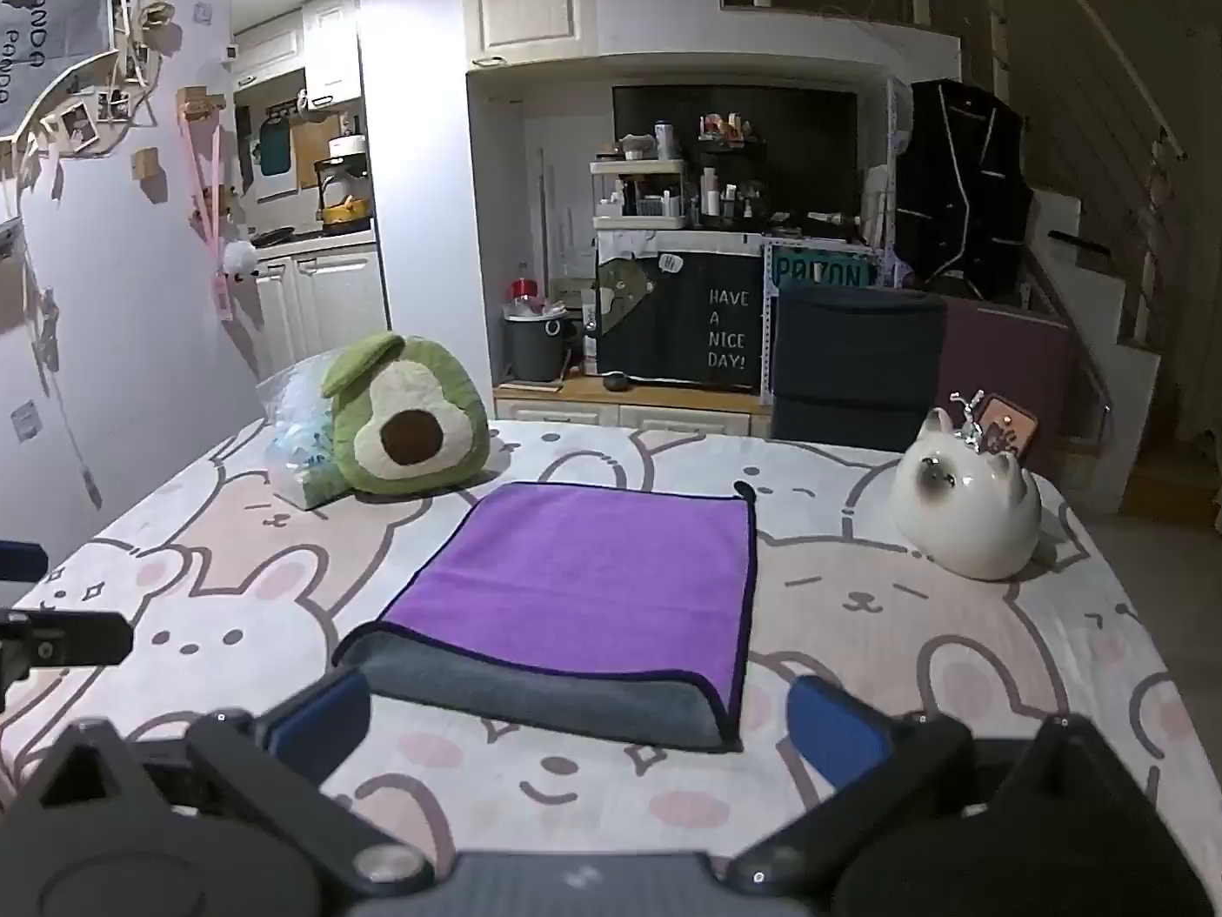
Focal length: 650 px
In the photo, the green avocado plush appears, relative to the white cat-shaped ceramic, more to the left.
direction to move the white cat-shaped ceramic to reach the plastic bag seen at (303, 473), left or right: left
